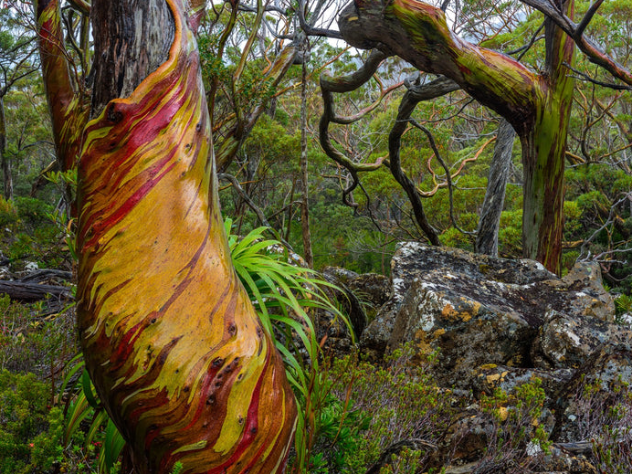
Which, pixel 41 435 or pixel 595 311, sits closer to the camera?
pixel 41 435

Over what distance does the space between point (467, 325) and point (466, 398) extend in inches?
21.3

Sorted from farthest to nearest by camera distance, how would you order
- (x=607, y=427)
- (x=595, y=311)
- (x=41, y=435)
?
(x=595, y=311), (x=607, y=427), (x=41, y=435)

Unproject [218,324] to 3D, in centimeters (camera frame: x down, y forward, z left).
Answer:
(23, 151, 25)

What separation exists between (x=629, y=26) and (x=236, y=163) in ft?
37.5

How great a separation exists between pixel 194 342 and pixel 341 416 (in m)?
1.17

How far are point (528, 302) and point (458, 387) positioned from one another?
1.11m

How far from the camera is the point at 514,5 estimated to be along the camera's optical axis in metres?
11.4

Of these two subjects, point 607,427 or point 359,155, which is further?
point 359,155

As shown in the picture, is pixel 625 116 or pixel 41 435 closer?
pixel 41 435

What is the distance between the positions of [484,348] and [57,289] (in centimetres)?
367

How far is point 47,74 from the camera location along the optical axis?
4965 millimetres

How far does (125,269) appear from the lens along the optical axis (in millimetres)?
1518

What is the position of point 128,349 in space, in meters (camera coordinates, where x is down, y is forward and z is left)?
(0.28, 1.45, 0.47)

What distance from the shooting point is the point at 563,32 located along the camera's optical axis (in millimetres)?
5147

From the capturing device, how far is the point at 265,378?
156 centimetres

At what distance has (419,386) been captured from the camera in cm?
267

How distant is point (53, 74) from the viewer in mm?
4930

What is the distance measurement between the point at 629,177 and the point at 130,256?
13988mm

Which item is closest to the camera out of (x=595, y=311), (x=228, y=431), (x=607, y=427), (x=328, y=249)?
(x=228, y=431)

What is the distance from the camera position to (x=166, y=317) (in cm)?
146

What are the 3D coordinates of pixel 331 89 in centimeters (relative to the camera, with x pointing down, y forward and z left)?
(-152, 606, -16)

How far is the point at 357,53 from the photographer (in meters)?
13.2
